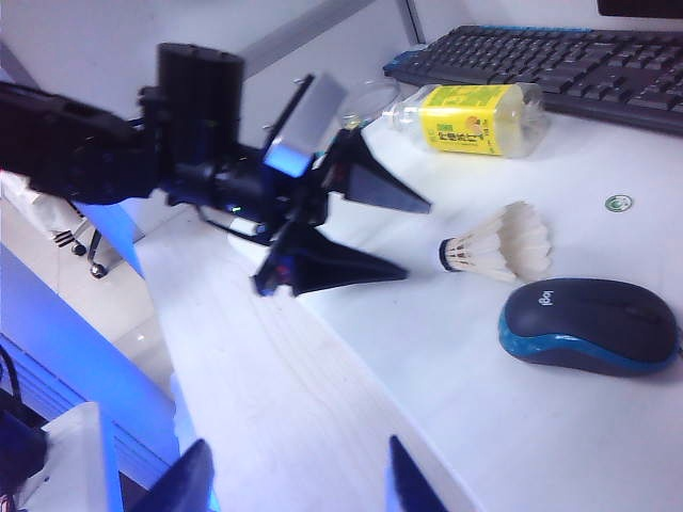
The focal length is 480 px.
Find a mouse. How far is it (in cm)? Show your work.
Pixel: (601, 325)
Opposite edges: (582, 369), (596, 280)
Size in the image = √((596 − 582)² + (369 − 280)²) = 90 px
Actual size ≈ 5.5 cm
Depth = focal length × actual size / size in the image = 480 × 5.5 / 90 = 29.3 cm
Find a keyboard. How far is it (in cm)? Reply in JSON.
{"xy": [608, 75], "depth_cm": 45.6}
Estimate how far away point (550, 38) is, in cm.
56.6
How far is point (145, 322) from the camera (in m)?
2.055
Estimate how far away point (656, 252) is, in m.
0.329
